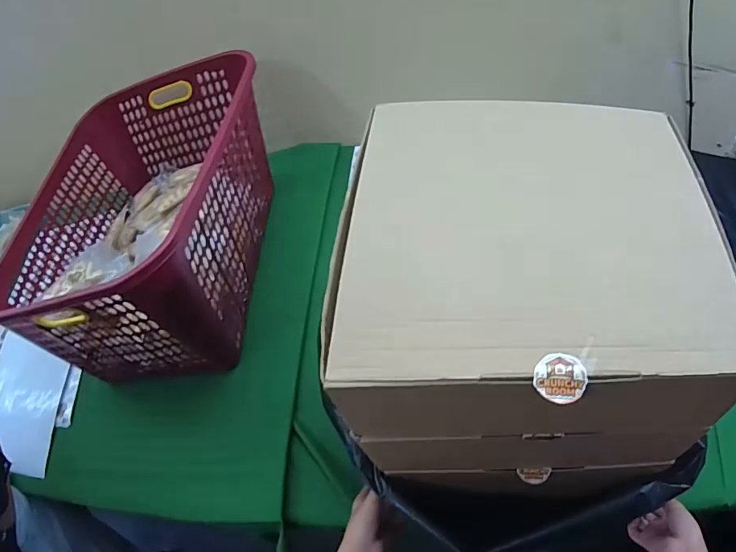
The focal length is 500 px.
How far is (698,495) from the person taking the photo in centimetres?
52.8

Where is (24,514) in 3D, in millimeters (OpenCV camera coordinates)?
(-711, 417, 719)

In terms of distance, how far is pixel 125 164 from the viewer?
40.08 inches

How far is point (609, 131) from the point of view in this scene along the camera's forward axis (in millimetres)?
419

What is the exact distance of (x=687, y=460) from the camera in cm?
41.0

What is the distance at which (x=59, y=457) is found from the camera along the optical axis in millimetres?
775

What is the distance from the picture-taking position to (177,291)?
0.615m

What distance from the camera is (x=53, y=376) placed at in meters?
0.892

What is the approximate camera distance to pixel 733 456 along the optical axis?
0.551 m

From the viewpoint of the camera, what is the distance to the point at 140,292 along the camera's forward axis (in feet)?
1.885
